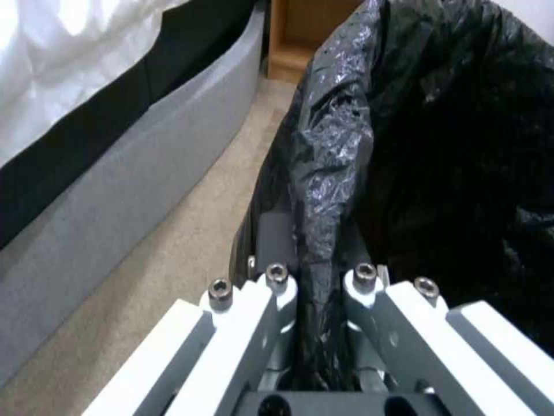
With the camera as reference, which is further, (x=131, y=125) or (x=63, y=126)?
(x=131, y=125)

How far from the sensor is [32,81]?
0.888ft

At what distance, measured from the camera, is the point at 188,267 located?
0.564 metres

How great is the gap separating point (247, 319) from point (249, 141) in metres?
0.826

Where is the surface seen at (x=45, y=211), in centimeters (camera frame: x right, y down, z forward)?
(-32.0, 0.4, 38.3)

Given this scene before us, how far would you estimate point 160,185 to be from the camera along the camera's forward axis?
23.34 inches

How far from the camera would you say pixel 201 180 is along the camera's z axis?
73.2 cm

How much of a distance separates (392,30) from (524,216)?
0.458ft

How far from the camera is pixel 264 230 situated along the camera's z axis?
105mm

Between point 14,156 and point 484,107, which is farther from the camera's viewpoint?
point 14,156

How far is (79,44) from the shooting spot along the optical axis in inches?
12.07

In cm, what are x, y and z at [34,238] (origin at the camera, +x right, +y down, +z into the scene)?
(-33.0, 3.2, 37.8)

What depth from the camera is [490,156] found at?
18.9 centimetres

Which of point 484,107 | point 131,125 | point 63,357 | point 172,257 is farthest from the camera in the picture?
point 172,257

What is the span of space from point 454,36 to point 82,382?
539 mm

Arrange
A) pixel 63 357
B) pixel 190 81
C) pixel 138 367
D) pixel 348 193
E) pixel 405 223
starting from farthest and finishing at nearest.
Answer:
pixel 190 81
pixel 63 357
pixel 405 223
pixel 348 193
pixel 138 367

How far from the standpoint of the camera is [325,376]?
0.083 meters

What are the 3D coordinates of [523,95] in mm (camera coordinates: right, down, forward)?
(142, -49, 163)

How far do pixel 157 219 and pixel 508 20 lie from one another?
61.1cm

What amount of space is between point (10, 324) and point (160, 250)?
0.242m

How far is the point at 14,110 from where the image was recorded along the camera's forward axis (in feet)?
0.855

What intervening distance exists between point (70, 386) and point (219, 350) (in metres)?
0.484

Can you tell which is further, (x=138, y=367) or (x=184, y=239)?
(x=184, y=239)
